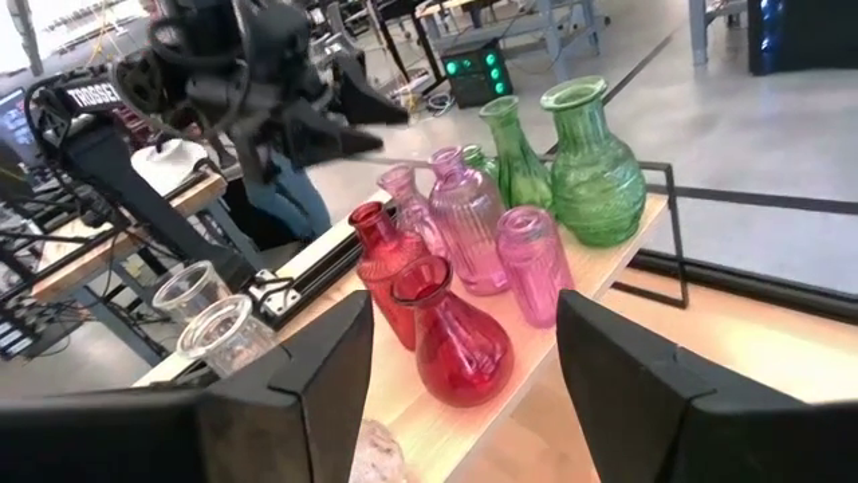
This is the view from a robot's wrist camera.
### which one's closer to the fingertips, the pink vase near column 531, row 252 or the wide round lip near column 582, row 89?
pink vase

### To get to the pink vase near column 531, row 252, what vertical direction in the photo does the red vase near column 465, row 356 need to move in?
up

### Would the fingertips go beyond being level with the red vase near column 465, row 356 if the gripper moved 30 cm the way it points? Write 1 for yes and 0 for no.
1

